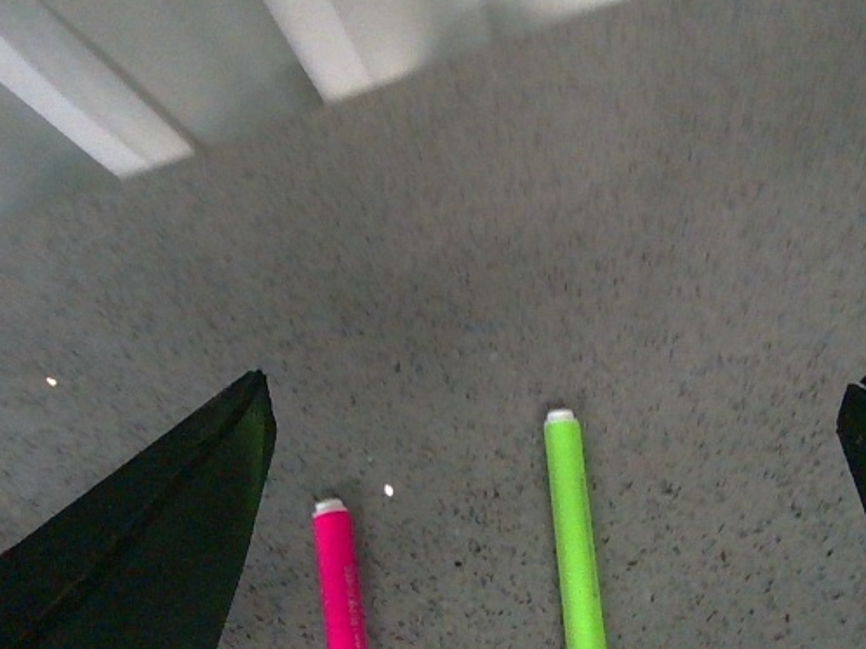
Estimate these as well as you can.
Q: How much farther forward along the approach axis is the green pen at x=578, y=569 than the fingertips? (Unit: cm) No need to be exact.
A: Around 10 centimeters forward.
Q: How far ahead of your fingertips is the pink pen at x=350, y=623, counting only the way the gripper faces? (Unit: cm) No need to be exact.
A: Approx. 9 centimeters.
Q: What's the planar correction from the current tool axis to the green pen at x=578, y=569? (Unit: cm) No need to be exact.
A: It's 3 centimeters right and 18 centimeters down.
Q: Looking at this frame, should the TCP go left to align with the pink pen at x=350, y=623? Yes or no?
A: yes
